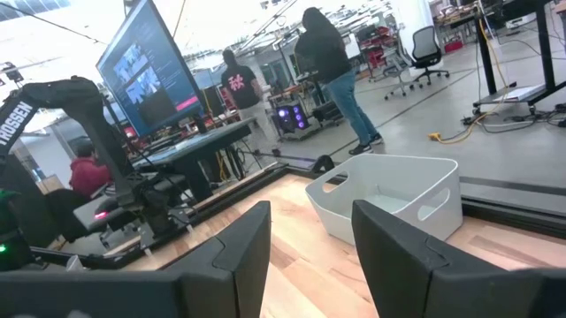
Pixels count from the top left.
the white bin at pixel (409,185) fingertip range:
376 millimetres
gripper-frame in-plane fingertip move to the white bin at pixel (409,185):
right 181 millimetres and down 133 millimetres
